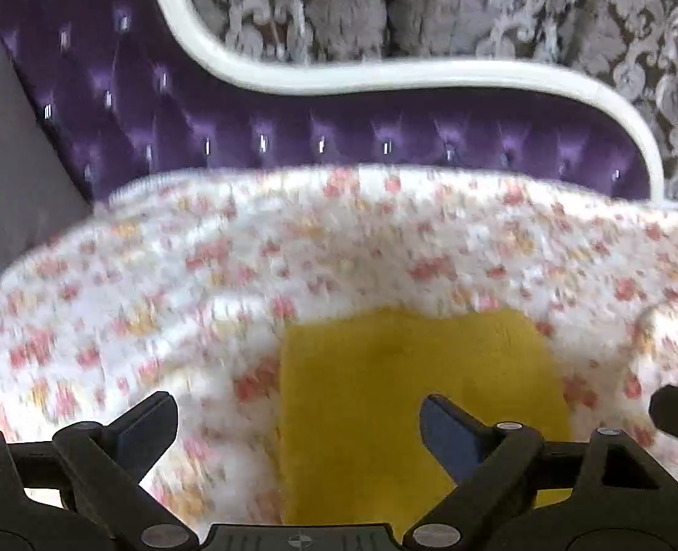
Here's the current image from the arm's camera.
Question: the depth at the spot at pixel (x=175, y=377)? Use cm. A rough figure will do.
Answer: 36 centimetres.

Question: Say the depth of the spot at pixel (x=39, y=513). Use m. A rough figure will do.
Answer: It's roughly 0.06 metres from the lens.

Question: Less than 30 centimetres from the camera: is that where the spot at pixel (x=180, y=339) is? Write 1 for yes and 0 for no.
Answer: 0

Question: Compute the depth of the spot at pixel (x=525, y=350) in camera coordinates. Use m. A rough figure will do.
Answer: Around 0.34 metres.

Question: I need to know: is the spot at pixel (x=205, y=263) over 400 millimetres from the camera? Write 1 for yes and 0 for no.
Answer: 1

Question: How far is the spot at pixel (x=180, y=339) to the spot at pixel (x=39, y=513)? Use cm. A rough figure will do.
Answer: About 36 centimetres apart.

